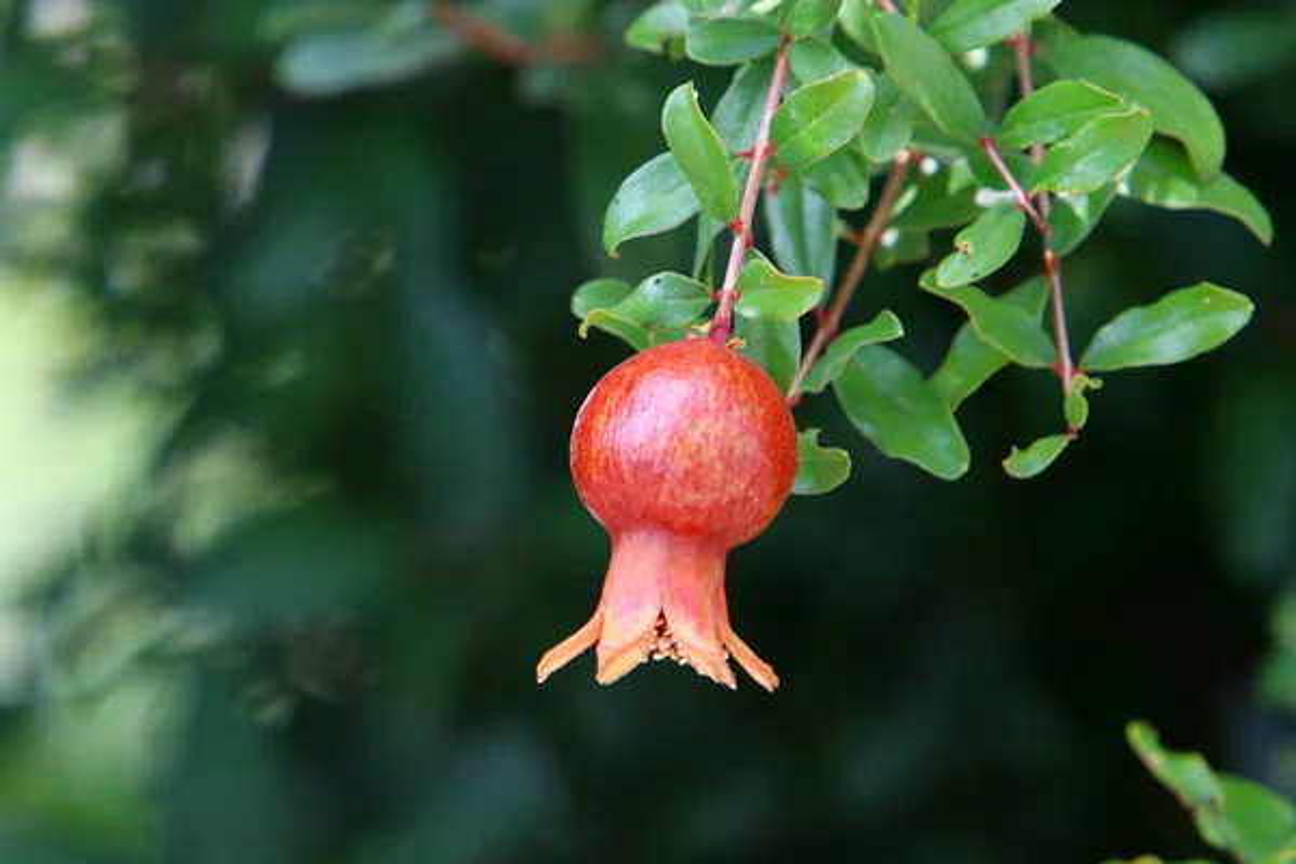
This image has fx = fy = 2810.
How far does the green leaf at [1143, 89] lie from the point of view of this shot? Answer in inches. 23.0
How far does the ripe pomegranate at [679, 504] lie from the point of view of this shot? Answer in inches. 19.4
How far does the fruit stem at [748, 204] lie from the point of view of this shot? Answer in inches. 19.7
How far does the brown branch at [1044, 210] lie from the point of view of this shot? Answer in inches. 22.4
